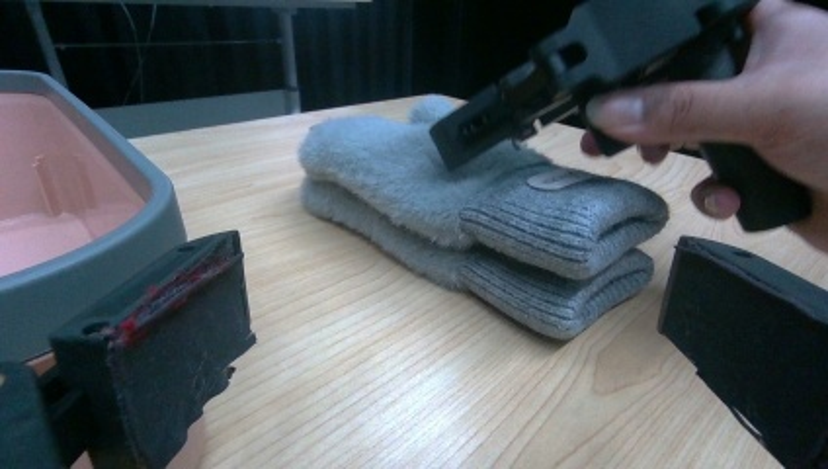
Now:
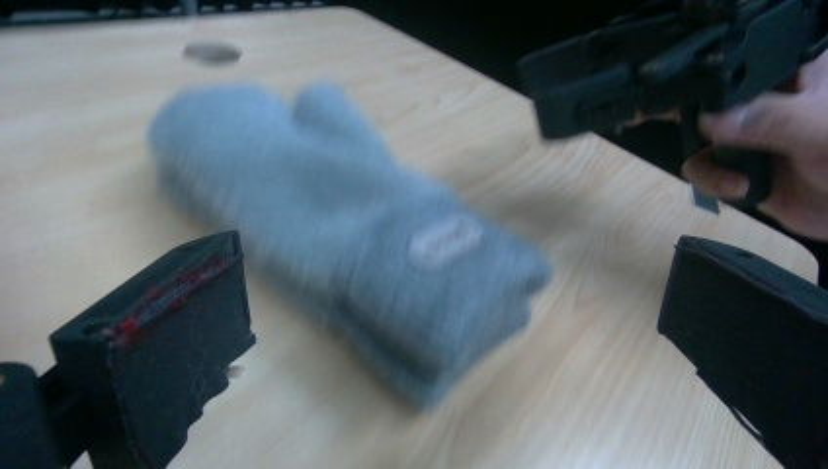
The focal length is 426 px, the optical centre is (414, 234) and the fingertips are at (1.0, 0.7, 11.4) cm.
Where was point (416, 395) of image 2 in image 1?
[553, 315]
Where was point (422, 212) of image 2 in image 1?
[534, 166]
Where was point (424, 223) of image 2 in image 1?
[538, 172]
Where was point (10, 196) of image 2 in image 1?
[196, 217]
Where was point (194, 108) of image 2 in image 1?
[334, 126]
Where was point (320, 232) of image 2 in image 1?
[448, 189]
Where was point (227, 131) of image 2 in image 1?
[363, 133]
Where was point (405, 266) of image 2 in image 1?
[527, 188]
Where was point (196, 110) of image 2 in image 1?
[336, 127]
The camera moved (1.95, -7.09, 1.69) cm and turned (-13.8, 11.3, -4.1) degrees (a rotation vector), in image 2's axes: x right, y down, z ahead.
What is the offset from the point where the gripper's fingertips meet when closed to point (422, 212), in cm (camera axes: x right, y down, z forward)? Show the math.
Same point in image 1: (534, 166)
Lens distortion: small
Corrected for the turn = (534, 166) rotated by (13.8, -11.3, 4.1) degrees = (460, 65)
Disparity in y = 65 - 212 = -147 px
Pixels from centre = 65 - 234 = -169 px
Depth = (focal length * move down - pixels from centre * move ahead) / disparity = (426 * (-7.09) - (-169) * 1.69) / (-147) = (-3020.34 - (-285.61)) / (-147) = -2734.73 / (-147) = 18.6 cm
Right of the camera = (x - centre x) * depth / focal length = (422 - 414) * 18.6 / 426 = 0.3 cm
Down from the camera = (y - centre y) * depth / focal length = (212 - 234) * 18.6 / 426 = -1.0 cm
From the fingertips = (right, down, depth) - fingertips = (0.3, -1.0, 18.6) - (1.0, 0.7, 11.4) = (-0.7, -1.7, 7.2) cm
Between the fingers? no
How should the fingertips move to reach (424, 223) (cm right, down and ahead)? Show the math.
Same point in image 1: (538, 172)
Lens distortion: small
Corrected for the turn = (538, 172) rotated by (13.8, -11.3, 4.1) degrees = (463, 72)
Disparity in y = 72 - 223 = -151 px
Pixels from centre = 72 - 234 = -162 px
Depth = (focal length * move down - pixels from centre * move ahead) / disparity = (426 * (-7.09) - (-162) * 1.69) / (-151) = (-3020.34 - (-273.78)) / (-151) = -2746.56 / (-151) = 18.2 cm
Right of the camera = (x - centre x) * depth / focal length = (424 - 414) * 18.2 / 426 = 0.4 cm
Down from the camera = (y - centre y) * depth / focal length = (223 - 234) * 18.2 / 426 = -0.5 cm
From the fingertips = (right, down, depth) - fingertips = (0.4, -0.5, 18.2) - (1.0, 0.7, 11.4) = (-0.6, -1.2, 6.8) cm
Between the fingers? no
